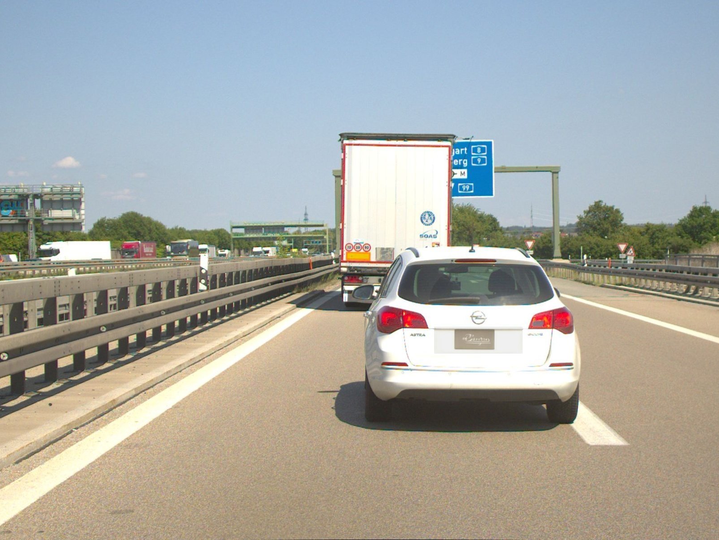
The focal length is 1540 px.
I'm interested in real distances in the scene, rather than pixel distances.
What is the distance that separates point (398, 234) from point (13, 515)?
2601 centimetres

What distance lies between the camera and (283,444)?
38.4ft

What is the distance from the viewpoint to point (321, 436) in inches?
477

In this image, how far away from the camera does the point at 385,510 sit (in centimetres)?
875

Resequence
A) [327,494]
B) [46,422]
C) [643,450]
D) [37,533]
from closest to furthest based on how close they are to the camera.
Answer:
[37,533] < [327,494] < [643,450] < [46,422]

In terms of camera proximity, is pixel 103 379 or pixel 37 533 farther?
pixel 103 379

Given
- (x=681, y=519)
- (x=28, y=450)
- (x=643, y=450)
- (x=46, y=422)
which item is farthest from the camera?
(x=46, y=422)

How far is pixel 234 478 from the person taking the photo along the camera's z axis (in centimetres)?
998

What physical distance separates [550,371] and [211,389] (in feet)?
17.3

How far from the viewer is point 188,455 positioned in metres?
11.0

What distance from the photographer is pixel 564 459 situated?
11.0 meters

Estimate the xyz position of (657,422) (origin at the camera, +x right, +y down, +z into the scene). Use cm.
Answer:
(257, 131, 1325)

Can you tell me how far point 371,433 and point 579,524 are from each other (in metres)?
4.03

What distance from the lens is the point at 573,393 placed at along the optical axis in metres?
11.3

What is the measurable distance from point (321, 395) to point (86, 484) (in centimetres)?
588

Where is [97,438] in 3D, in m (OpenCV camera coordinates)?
(-2.00, 1.28, 11.81)

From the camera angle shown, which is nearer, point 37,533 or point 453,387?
point 37,533

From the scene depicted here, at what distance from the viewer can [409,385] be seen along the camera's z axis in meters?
11.4

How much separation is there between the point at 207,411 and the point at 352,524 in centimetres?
560

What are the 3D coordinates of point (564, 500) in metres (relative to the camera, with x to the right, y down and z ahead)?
(1.23, 1.37, 9.22)

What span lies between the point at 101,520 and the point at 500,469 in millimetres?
3095

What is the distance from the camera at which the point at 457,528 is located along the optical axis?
8223 mm

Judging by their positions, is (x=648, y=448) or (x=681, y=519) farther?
(x=648, y=448)
